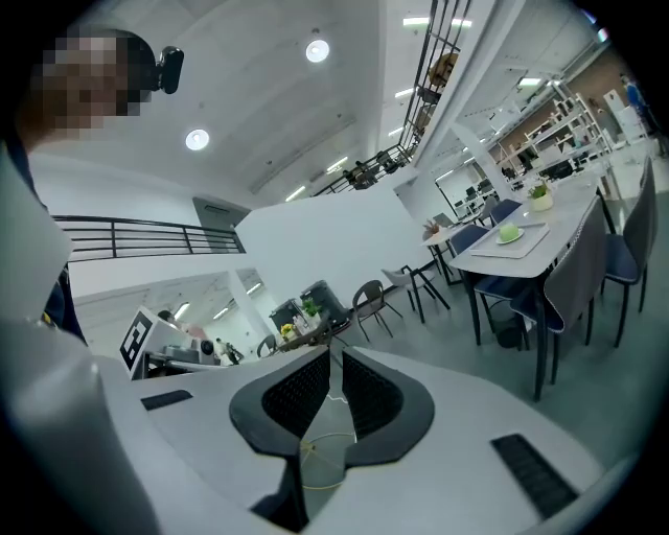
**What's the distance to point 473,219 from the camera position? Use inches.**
55.0 in

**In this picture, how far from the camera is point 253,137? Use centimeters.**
378.7 cm

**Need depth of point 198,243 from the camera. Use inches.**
114.8 in

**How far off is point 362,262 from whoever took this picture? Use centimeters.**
350.6 cm

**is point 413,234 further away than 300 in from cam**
no

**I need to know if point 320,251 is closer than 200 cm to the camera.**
no

